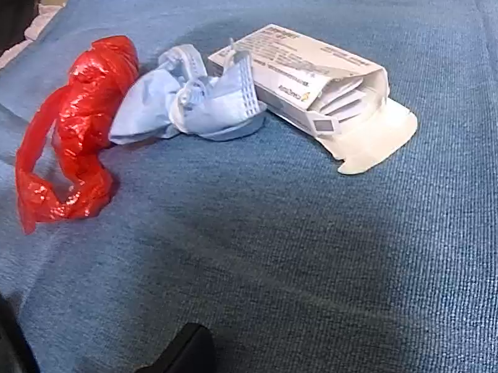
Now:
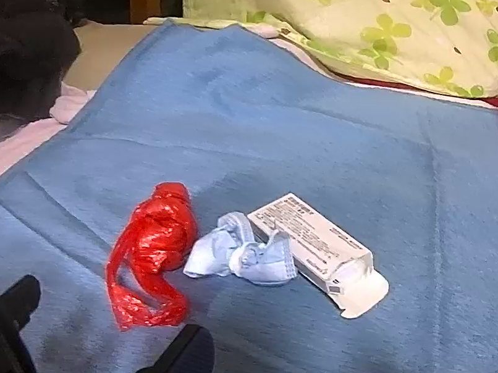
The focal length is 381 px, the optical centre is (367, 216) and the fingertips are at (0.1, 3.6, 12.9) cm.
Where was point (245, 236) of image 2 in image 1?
[192, 71]
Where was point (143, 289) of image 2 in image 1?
[64, 174]
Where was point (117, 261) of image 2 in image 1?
[36, 144]
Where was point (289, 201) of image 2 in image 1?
[267, 30]
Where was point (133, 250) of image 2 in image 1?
[58, 126]
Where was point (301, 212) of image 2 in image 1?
[280, 37]
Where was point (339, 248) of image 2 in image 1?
[331, 66]
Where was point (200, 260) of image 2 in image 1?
[127, 114]
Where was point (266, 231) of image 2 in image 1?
[227, 65]
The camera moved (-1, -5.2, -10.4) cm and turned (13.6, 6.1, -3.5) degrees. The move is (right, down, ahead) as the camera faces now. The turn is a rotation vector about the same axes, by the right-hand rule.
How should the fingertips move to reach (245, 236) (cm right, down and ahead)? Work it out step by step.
In image 1: (192, 71)
Lens distortion: too large to triangulate
Estimated depth ~ 26.9 cm
Right of the camera ~ -8.9 cm
Down from the camera ~ 1.5 cm
From the fingertips = (right, down, depth) - fingertips = (-8.9, 1.5, 26.9) - (0.1, 3.6, 12.9) = (-9.0, -2.1, 14.0) cm
Between the fingers? no
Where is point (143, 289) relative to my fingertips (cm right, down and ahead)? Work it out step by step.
In image 1: (64, 174)
Lens distortion: too large to triangulate
Estimated depth ~ 24.5 cm
Right of the camera ~ -16.7 cm
Down from the camera ~ 5.5 cm
From the fingertips = (right, down, depth) - fingertips = (-16.7, 5.5, 24.5) - (0.1, 3.6, 12.9) = (-16.8, 1.9, 11.6) cm
Between the fingers? no
